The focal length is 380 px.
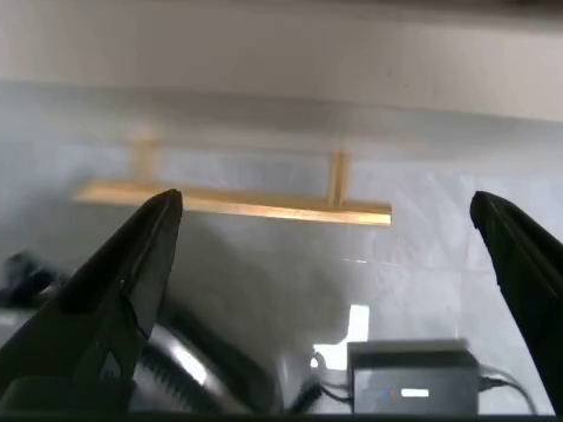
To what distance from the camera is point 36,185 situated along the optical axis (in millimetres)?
638

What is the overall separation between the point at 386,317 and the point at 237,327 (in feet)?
0.796

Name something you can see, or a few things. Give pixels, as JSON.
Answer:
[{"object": "gold handle", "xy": [231, 205]}]

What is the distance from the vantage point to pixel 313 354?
0.621m

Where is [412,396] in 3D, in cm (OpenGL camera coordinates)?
(20.3, -28.9, -58.3)

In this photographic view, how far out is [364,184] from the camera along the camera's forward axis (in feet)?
1.947

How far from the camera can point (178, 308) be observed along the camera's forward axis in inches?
25.18

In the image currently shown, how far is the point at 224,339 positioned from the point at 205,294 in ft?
0.266

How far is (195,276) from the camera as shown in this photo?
63.3cm

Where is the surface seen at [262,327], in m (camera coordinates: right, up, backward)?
(-0.032, -0.192, -0.631)

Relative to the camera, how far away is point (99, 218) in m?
0.631

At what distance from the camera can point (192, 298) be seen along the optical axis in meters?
0.638

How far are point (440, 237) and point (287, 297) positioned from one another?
25.9 cm

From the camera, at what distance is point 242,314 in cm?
63.3

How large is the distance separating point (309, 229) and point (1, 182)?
507mm
